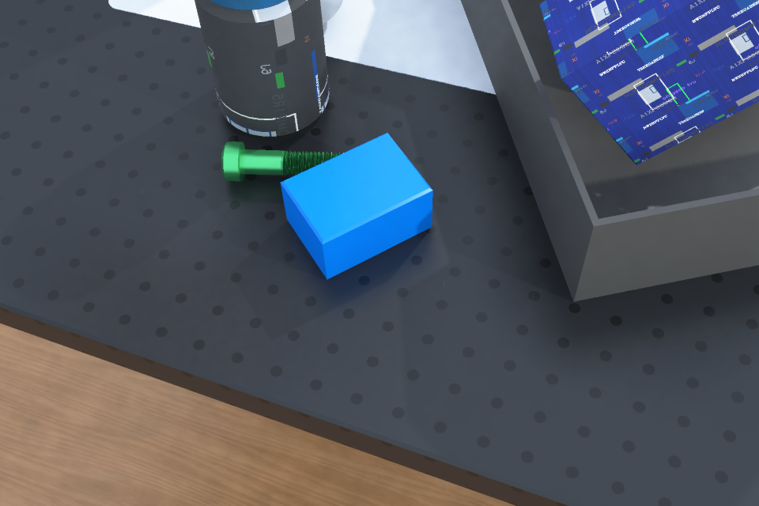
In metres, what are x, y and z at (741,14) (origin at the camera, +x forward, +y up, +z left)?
(0.480, 0.117, -0.177)

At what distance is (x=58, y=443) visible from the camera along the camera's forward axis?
4.446 ft

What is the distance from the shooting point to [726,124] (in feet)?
2.081

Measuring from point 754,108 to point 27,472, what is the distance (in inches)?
42.33

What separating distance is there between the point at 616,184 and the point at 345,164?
6.72 inches

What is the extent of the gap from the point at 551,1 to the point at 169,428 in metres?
0.989

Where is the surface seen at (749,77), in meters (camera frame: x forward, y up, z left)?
(0.514, 0.092, -0.194)

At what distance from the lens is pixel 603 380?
53.9 centimetres

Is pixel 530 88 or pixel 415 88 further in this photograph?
pixel 415 88

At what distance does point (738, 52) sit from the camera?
1.639 ft

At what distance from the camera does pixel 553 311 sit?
1.852ft

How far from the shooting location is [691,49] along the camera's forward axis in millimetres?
495

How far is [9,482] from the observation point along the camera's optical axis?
132.5 cm

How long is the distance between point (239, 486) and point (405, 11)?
31.69 inches

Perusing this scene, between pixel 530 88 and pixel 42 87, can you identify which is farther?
pixel 42 87

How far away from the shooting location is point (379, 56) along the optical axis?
0.681m

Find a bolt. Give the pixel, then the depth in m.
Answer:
[266, 161], 0.608 m
